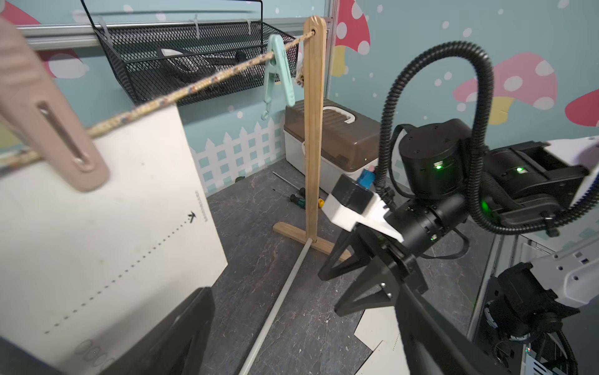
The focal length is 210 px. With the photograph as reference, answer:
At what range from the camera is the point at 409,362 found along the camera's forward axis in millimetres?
85

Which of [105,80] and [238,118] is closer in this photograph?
[105,80]

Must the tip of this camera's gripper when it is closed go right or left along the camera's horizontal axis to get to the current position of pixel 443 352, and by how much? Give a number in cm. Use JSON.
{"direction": "right", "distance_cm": 4.4}

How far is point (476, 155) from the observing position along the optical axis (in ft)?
0.645

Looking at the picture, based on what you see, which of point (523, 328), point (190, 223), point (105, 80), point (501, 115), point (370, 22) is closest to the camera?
point (190, 223)

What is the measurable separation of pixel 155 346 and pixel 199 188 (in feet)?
0.361

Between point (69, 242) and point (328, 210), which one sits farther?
point (328, 210)

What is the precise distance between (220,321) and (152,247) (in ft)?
1.189

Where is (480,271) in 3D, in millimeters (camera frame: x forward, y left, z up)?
(521, -444, -208)

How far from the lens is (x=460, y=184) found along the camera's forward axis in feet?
0.732

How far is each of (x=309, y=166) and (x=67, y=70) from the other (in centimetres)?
47.5

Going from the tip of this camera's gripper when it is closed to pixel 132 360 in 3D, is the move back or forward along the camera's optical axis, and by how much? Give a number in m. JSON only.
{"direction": "back", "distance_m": 0.037}

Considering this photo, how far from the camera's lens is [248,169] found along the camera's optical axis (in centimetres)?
81.1

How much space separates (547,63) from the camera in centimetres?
45.6

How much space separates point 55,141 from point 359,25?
0.839 meters

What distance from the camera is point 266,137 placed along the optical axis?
81.1 centimetres

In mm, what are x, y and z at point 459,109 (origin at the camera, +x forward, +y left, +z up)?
(601, -450, 195)

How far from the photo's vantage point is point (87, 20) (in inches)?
14.53

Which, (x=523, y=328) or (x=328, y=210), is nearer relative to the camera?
(x=328, y=210)

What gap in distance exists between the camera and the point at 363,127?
2.002ft

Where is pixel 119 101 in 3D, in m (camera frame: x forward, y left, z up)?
(0.456, 0.400, 0.164)

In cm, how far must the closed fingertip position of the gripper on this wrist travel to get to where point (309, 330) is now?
38.7

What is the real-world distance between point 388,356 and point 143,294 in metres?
0.427

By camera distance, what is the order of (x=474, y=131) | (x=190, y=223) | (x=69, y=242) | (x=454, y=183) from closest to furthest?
(x=69, y=242) < (x=190, y=223) < (x=474, y=131) < (x=454, y=183)

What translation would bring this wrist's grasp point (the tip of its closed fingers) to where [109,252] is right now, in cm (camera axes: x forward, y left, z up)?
(1.9, 10.6, 1.5)

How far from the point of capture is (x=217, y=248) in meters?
0.192

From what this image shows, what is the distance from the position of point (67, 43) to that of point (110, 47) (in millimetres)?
104
